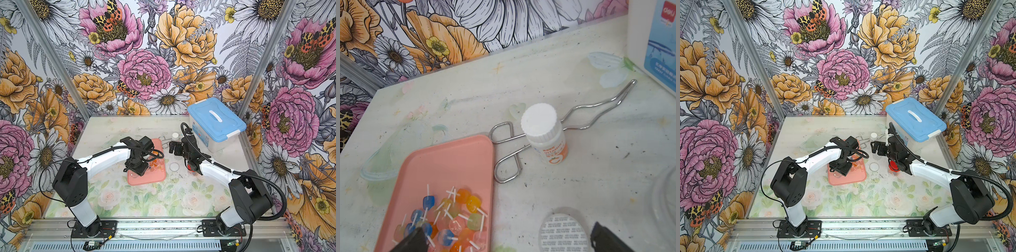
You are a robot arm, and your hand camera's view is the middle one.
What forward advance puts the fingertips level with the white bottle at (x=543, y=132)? 102 mm
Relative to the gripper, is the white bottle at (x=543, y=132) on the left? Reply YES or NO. NO
